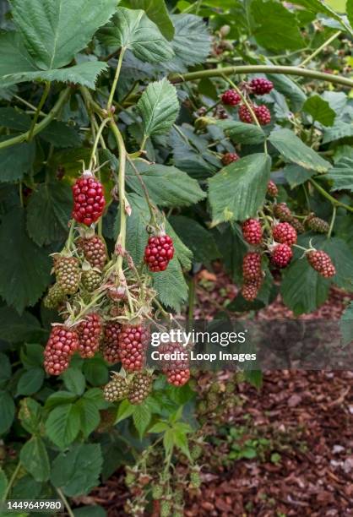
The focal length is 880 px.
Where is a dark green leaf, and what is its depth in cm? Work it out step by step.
Position in the image: (239, 188)
Endpoints: (212, 223), (266, 155)
Size in the image = sqrt((266 - 212)^2 + (223 - 155)^2) = 87 px
Physical size: about 5.3 cm
Depth = focal length * physical size / size in the image = 880 * 5.3 / 87 = 53.6 cm
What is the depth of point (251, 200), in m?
0.533
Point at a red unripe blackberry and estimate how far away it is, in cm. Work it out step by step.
Position in the image: (88, 198)
Endpoints: (87, 225), (88, 171)
Size in the image = sqrt((88 - 87)^2 + (225 - 171)^2) = 54 px
Physical size: about 2.6 cm
Depth = focal length * physical size / size in the image = 880 * 2.6 / 54 = 42.4 cm
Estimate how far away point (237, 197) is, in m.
0.530
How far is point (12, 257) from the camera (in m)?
0.591
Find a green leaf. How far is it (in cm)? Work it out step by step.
Position in the image: (165, 184)
Endpoints: (127, 171), (204, 197)
Size in the image = sqrt((204 - 127)^2 + (197 - 171)^2) = 81 px
Physical size: about 4.6 cm
Depth = focal length * physical size / size in the image = 880 * 4.6 / 81 = 50.0 cm
